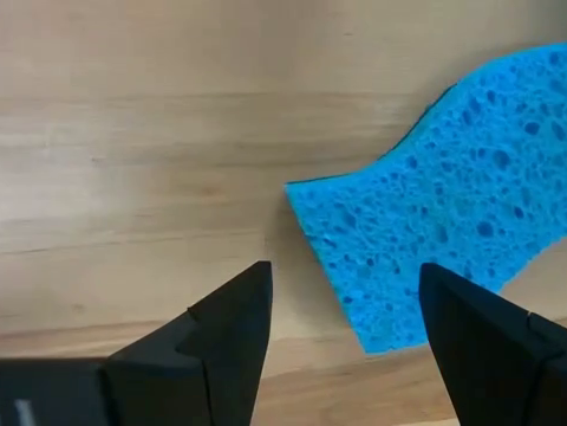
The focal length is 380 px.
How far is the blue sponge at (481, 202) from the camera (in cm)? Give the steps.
Physical span ≈ 6.3 cm
Endpoints: (427, 110), (520, 269)
Span in the image = √((520 − 427)² + (269 − 110)²) = 184 px
Depth = focal length × physical span / span in the image = 380 × 6.3 / 184 = 13.0 cm
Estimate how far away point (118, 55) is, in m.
0.114
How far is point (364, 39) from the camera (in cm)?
12.2
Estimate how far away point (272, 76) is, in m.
0.121
